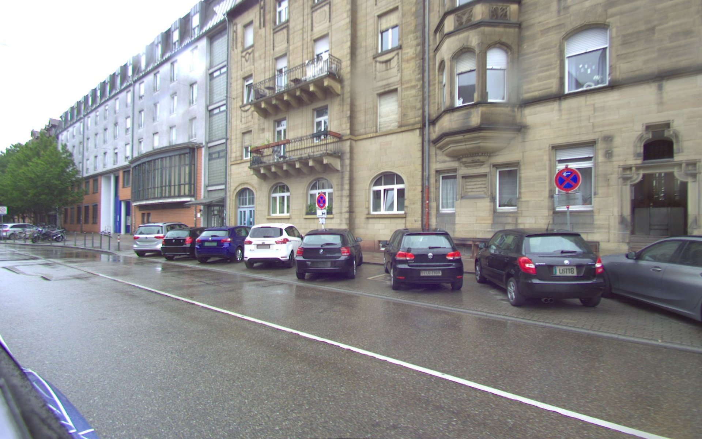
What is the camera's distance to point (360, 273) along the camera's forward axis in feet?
38.5

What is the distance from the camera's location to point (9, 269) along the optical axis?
12.4m

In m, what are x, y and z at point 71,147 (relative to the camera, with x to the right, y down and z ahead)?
(-40.55, -10.21, 54.08)

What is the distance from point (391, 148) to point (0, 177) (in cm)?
5904

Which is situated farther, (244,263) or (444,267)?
(244,263)

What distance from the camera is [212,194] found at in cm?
2749

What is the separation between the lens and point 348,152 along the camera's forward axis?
17534mm

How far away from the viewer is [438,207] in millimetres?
14913

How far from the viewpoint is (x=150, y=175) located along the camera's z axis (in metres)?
31.8

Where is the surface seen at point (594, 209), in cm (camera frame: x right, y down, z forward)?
(792, -27, 1159)

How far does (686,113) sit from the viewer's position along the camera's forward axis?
394 inches

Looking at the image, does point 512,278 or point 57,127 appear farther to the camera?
point 57,127

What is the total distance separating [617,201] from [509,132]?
152 inches

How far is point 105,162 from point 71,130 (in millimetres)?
16860

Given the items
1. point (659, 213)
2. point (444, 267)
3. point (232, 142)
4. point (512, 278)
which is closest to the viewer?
point (512, 278)

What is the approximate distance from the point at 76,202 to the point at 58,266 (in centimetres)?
3651

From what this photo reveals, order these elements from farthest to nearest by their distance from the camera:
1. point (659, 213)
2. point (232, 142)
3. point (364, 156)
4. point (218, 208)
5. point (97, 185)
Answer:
1. point (97, 185)
2. point (218, 208)
3. point (232, 142)
4. point (364, 156)
5. point (659, 213)

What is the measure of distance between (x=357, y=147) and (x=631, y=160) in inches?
416

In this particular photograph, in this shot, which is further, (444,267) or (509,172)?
(509,172)

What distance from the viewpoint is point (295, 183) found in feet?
65.6

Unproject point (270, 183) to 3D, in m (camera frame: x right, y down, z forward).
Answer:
(-4.45, -2.02, 21.51)

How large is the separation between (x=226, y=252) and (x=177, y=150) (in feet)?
59.3

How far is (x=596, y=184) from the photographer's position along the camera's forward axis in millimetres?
11364
